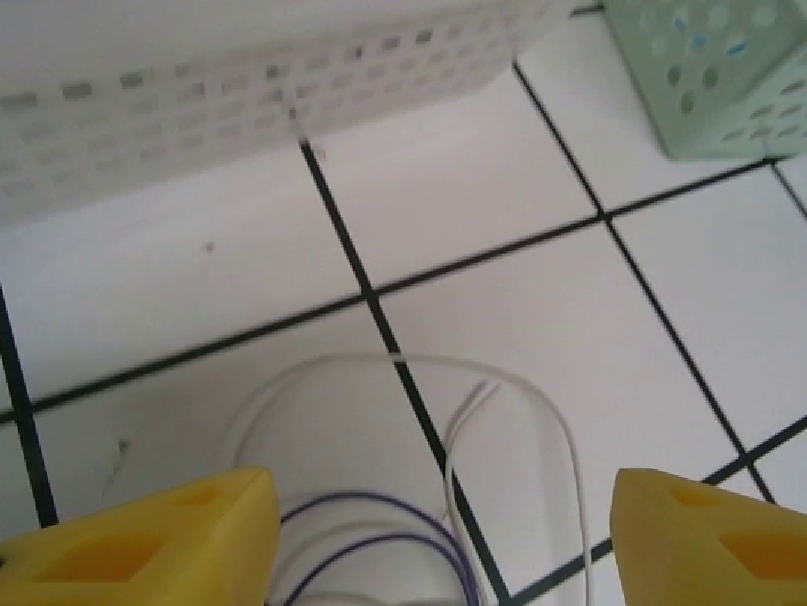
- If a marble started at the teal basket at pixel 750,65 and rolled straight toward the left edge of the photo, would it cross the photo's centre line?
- Yes
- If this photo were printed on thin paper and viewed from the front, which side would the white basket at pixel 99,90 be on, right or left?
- Left
